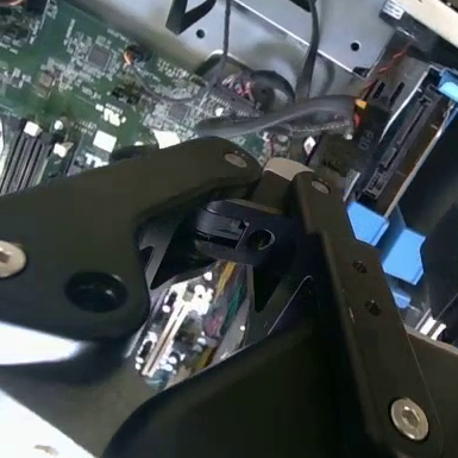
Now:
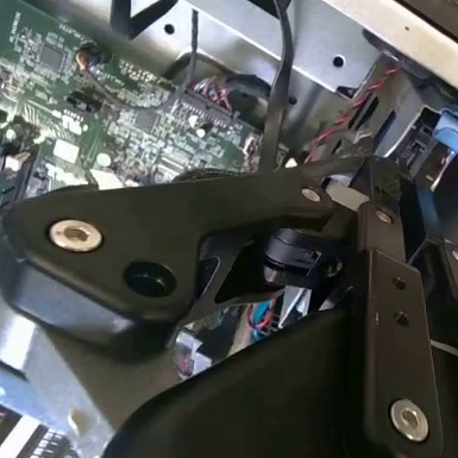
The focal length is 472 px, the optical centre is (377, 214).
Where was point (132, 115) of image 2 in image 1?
[166, 108]
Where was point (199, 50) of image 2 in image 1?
[227, 50]
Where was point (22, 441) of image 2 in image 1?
hidden
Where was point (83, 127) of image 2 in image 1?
[122, 119]
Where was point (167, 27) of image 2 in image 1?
[198, 32]
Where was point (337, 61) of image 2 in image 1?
[354, 46]
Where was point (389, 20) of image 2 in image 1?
out of view
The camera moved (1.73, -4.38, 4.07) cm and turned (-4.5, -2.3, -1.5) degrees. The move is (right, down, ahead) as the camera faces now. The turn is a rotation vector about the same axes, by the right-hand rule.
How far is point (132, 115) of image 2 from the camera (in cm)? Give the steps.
Same point in image 1: (166, 108)
Lens distortion: small
With the camera's turn undone = (166, 108) rotated by (4.5, 2.3, 1.5) degrees = (187, 65)
Disparity in x = 187 - 132 = 55 px
Pixels from centre = 187 - 377 = -190 px
Depth = (focal length * move right - pixels from centre * move ahead) / disparity = (472 * 1.73 - (-190) * 4.07) / 55 = (816.56 - (-773.3)) / 55 = 1589.86 / 55 = 28.9 cm
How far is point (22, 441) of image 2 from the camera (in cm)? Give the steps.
Same point in image 1: hidden, so can't triangulate
Depth by eye: about 35.0 cm
